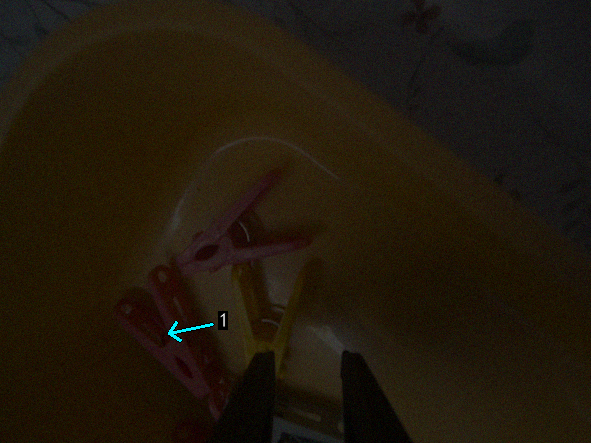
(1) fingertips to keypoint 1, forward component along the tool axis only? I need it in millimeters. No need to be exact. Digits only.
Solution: 23
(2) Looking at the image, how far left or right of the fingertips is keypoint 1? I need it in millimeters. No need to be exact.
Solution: left by 60
